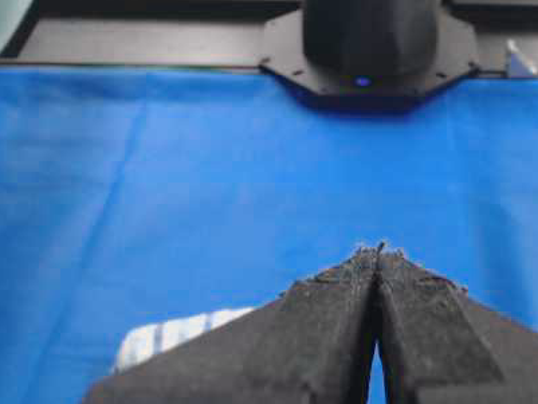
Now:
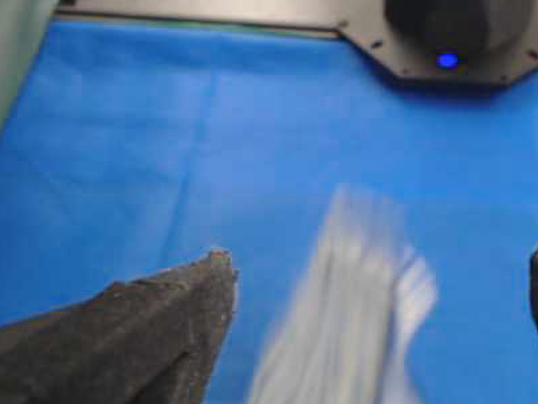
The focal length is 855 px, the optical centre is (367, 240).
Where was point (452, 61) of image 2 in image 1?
[367, 81]
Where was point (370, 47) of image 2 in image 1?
[292, 75]
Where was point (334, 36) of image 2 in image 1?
[258, 71]
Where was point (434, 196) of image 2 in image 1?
[355, 184]
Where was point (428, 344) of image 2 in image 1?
hidden
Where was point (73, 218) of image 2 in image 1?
[3, 214]
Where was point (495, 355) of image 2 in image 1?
hidden
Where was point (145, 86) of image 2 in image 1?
[78, 117]
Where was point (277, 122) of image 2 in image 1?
[204, 138]
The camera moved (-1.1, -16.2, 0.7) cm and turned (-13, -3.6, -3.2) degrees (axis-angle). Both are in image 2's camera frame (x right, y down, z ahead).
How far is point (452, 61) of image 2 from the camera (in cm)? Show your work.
In image 1: (367, 81)
Lens distortion: small
Without the rotation = (367, 81) rotated by (13, 3.6, 3.2) degrees = (438, -131)
Disparity in y = -131 - 61 = -192 px
Pixels from centre = -131 - 240 = -371 px
Depth = (focal length * move down - pixels from centre * move ahead) / disparity = (855 * (-16.2) - (-371) * 0.7) / (-192) = (-13851 - (-259.7)) / (-192) = -13591.3 / (-192) = 70.8 cm
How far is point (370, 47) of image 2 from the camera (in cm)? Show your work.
In image 1: (292, 75)
Lens distortion: small
Without the rotation = (292, 75) rotated by (13, 3.6, 3.2) degrees = (358, -141)
Disparity in y = -141 - 47 = -188 px
Pixels from centre = -141 - 240 = -381 px
Depth = (focal length * move down - pixels from centre * move ahead) / disparity = (855 * (-16.2) - (-381) * 0.7) / (-188) = (-13851 - (-266.7)) / (-188) = -13584.3 / (-188) = 72.3 cm
